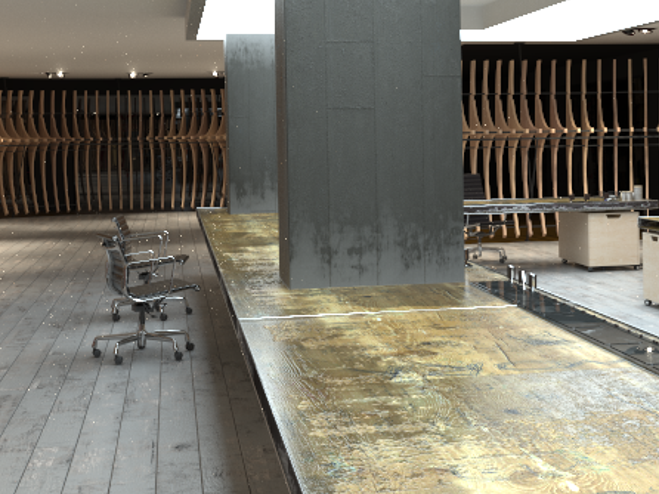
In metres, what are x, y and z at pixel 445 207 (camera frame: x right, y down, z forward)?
(0.59, -0.20, 6.64)

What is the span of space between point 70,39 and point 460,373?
44.7 ft

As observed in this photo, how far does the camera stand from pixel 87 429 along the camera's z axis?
23.2ft

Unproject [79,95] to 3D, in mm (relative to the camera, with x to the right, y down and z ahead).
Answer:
(-5460, -3352, 29532)

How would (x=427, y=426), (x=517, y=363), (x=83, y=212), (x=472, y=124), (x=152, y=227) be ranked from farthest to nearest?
(x=83, y=212), (x=152, y=227), (x=472, y=124), (x=517, y=363), (x=427, y=426)

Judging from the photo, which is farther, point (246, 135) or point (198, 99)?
point (198, 99)

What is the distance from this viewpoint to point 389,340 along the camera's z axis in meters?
4.85

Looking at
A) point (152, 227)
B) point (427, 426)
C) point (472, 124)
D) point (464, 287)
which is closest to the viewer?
point (427, 426)

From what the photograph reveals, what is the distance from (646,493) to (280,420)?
1.16m

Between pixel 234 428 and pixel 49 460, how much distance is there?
97 centimetres

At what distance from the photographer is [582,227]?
551 inches

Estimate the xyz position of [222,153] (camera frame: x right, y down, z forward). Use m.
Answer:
(-2.17, -1.93, 27.24)

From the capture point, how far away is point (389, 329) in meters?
5.14

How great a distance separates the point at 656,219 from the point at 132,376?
4682 millimetres

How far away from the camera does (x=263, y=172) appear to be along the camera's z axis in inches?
521

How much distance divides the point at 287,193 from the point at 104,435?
5.13 ft

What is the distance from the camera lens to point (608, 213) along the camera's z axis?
1380 cm

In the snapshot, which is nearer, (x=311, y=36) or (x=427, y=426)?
(x=427, y=426)

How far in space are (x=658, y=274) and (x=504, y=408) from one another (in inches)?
295

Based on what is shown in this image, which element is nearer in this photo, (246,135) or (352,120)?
(352,120)

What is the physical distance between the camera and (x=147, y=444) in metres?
6.67

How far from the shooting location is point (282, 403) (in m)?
3.79

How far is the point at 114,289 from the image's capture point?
9488 mm
